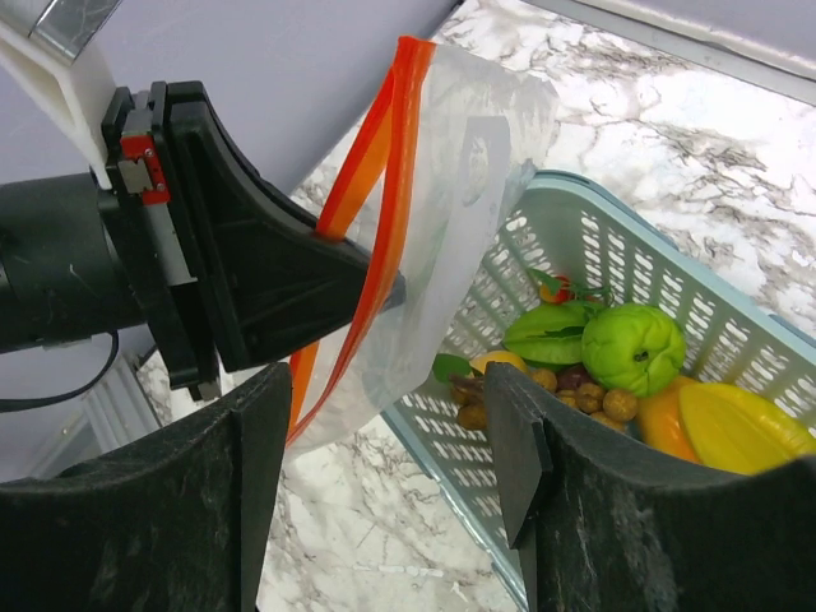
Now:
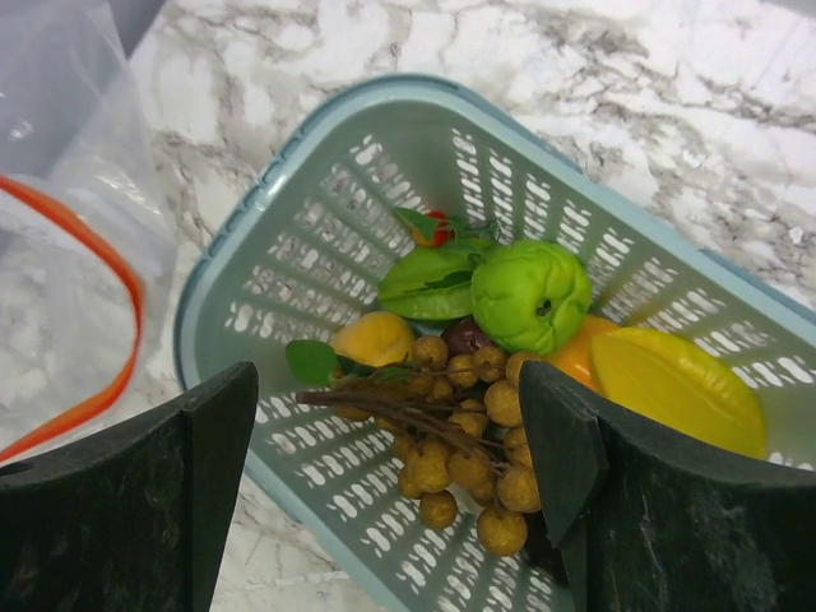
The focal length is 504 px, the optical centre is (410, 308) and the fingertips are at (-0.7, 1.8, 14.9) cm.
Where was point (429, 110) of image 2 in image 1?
[565, 196]
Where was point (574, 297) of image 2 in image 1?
[668, 352]
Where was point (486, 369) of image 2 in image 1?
[587, 399]
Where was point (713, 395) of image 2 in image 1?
[788, 449]
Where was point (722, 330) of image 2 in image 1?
[792, 387]
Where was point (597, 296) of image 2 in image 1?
[694, 361]
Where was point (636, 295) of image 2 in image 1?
[725, 358]
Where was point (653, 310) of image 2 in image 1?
[740, 373]
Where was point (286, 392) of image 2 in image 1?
[425, 394]
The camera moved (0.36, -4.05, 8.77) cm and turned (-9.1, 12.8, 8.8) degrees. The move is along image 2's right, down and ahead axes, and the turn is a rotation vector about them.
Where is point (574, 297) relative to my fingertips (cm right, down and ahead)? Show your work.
Same point in image 1: (668, 352)
Lens distortion: small
With the camera's turn undone = (668, 352) rotated by (9.1, -12.8, -8.8) degrees = (537, 243)
Shift in y = 243 − 297 = -54 px
Pixels from centre = 243 − 308 = -65 px
Depth = (focal length × move down − pixels from centre × move ahead) / shift = (504 × (-4.05) − (-65) × 8.77) / (-54) = (-2041.2 − (-570.05)) / (-54) = -1471.15 / (-54) = 27.2 cm
Right of the camera = (x − centre x) × depth / focal length = (574 − 410) × 27.2 / 504 = 8.9 cm
Down from the camera = (y − centre y) × depth / focal length = (297 − 308) × 27.2 / 504 = -0.6 cm
Offset = (right, down, depth) − fingertips = (8.9, -0.6, 27.2) − (-0.7, 1.8, 14.9) = (9.6, -2.4, 12.3) cm
If I closed now, would that point be between the fingertips? no
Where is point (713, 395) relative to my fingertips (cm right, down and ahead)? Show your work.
Same point in image 1: (788, 449)
Lens distortion: small
With the camera's turn undone = (788, 449) rotated by (9.1, -12.8, -8.8) degrees = (638, 311)
Shift in y = 311 − 395 = -84 px
Pixels from centre = 311 − 308 = 3 px
Depth = (focal length × move down − pixels from centre × move ahead) / shift = (504 × (-4.05) − 3 × 8.77) / (-84) = (-2041.2 − 26.31) / (-84) = -2067.51 / (-84) = 24.6 cm
Right of the camera ≈ 15.0 cm
Down from the camera ≈ 4.3 cm
Offset = (right, down, depth) − fingertips = (15.0, 4.3, 24.6) − (-0.7, 1.8, 14.9) = (15.7, 2.5, 9.7) cm
If I closed now, would that point be between the fingertips? no
